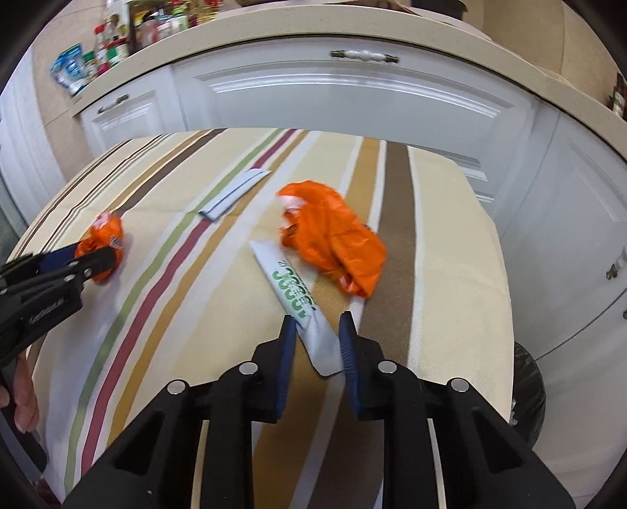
If this picture were projected onto a translucent screen, which side would the striped cloth at pixel (188, 306) be on for someone watching from behind it: left or right? Right.
If the left half of the photo were blacked out, could you still see the part of the striped cloth at pixel (188, 306)? No.
